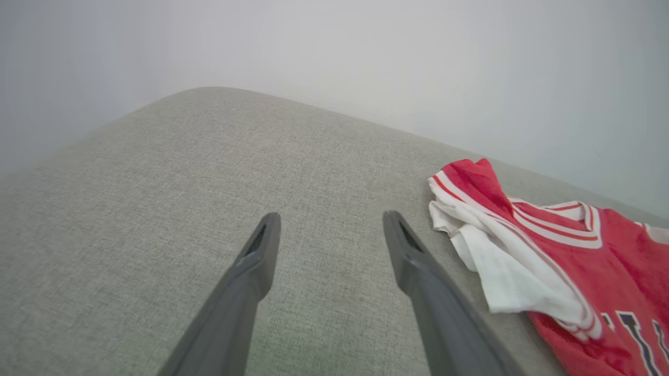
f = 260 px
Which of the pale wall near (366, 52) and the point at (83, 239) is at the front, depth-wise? The point at (83, 239)
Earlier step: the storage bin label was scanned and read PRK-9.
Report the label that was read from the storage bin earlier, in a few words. Bin label PRK-9
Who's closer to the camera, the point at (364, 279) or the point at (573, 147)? The point at (364, 279)
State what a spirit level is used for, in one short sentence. It checks whether a surface is level or upright.
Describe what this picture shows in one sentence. Two dark gripper fingers reach over a grey fabric-like surface, with a crumpled red and white garment lying at the right and a pale wall behind.
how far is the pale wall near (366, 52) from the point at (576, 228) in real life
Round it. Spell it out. Forty-one centimetres
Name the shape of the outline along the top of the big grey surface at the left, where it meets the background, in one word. Curved
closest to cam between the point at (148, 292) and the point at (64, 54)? The point at (148, 292)
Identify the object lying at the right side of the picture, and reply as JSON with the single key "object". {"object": "red and white garment"}
